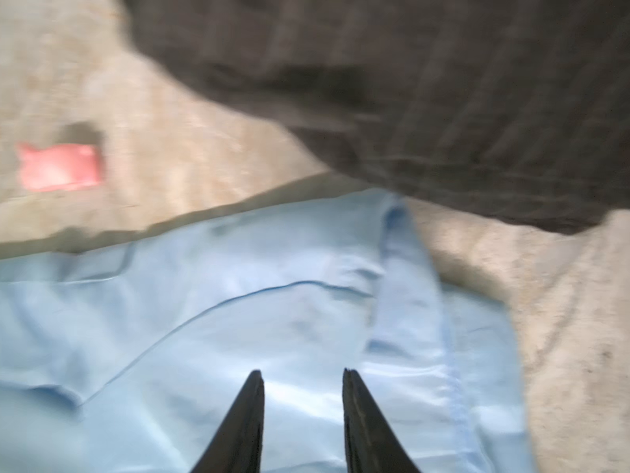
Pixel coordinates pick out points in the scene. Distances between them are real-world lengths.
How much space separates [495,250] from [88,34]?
29.3 cm

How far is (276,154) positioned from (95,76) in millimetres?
144

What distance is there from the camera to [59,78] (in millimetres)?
182

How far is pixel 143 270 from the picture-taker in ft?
0.540

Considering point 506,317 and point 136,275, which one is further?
point 136,275

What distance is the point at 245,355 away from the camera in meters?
0.151

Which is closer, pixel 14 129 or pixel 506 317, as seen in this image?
pixel 506 317

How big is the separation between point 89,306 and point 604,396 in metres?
0.304

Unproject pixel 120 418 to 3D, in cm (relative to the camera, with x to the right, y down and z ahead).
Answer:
(-12.7, 11.1, 16.7)

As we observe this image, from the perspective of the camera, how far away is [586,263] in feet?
0.474

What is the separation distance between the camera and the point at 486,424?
14.4 centimetres

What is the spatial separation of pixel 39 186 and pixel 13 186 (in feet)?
0.225

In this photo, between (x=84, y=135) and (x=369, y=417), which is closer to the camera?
(x=369, y=417)

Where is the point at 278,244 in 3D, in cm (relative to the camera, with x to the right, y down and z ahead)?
(-2.0, 0.4, 14.6)

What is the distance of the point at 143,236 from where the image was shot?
18.3cm

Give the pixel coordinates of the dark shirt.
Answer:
(445, 102)

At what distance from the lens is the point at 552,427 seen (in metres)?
0.156

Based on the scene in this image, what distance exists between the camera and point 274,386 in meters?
0.152
